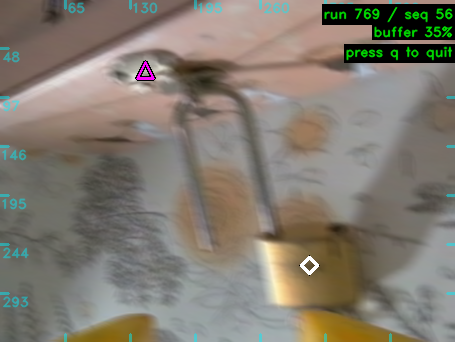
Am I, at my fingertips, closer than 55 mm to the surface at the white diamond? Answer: No
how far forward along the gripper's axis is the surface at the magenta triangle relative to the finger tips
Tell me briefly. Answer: 68 mm more.
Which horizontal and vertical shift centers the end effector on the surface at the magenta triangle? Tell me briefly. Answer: It needs 21 mm to the left and 30 mm up.
